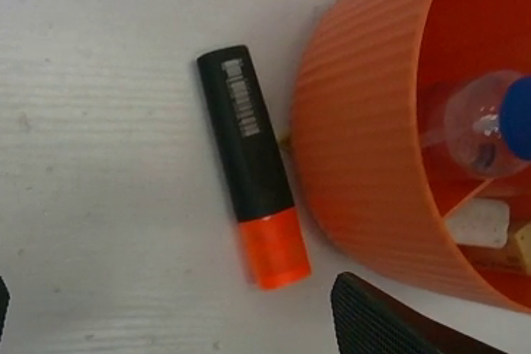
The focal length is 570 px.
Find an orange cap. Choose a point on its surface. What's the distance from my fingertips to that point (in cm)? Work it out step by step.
Where the fingertips would meet: at (161, 317), depth ≈ 14.8 cm
Orange cap: at (275, 247), depth ≈ 24.3 cm
Forward = object depth − fingertip depth = 24.3 − 14.8 = 9.5 cm
Right of the fingertips ≈ 4.4 cm
Down from the fingertips ≈ -1.4 cm
Total distance = √(forward² + right² + down²) = √(9.5² + 4.4² + (-1.4)²) = 10.6 cm
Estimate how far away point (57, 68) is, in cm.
22.1
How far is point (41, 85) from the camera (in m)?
0.219
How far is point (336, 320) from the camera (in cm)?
15.0
